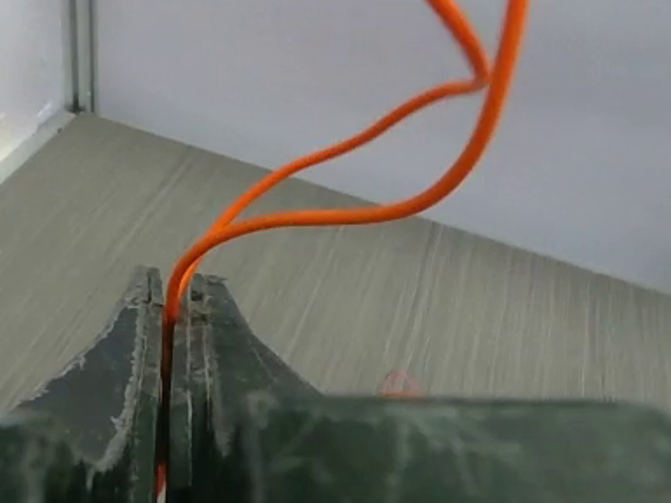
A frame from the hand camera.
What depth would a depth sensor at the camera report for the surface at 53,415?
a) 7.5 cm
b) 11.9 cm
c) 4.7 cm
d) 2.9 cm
a
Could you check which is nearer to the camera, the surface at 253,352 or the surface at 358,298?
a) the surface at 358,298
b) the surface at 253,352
b
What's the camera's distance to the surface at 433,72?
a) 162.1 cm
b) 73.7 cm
b
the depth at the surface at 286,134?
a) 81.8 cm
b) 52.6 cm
a
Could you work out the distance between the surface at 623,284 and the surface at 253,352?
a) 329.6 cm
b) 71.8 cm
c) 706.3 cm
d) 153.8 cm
b
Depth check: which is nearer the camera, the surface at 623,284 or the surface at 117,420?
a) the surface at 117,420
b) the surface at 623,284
a
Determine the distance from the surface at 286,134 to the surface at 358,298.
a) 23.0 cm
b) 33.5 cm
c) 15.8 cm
a
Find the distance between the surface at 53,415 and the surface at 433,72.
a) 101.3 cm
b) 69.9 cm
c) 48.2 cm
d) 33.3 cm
b
